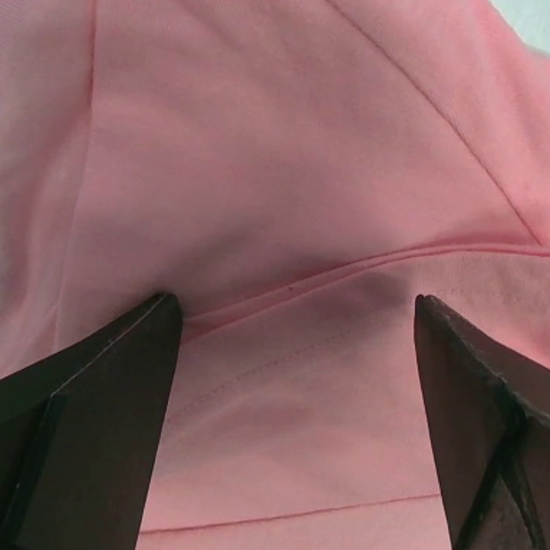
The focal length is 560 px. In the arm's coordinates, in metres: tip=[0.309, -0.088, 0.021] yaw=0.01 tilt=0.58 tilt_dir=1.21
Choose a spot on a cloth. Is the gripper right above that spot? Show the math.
Cloth: at (218, 86)
Spot straight below the gripper: (294, 306)
Error right in the picture ~ -0.016 m
Error up in the picture ~ 0.057 m
Picture right, in the arm's axes = (cos(yaw), sin(yaw)) = (cos(0.01), sin(0.01)) = (1.000, 0.010)
Picture up, in the arm's axes = (-sin(yaw), cos(yaw)) = (-0.010, 1.000)
Move = error right * picture right + error up * picture up = -0.016 * (1.000, 0.010) + 0.057 * (-0.010, 1.000) = (-0.017, 0.057) m
Target = tip + move = (0.309, -0.088) + (-0.017, 0.057) = (0.292, -0.031) m
Distance to move = sqrt((-0.017)**2 + 0.057**2) = 0.059 m
Lined up (within 0.02 m)? 0.059 >= 0.02, so no
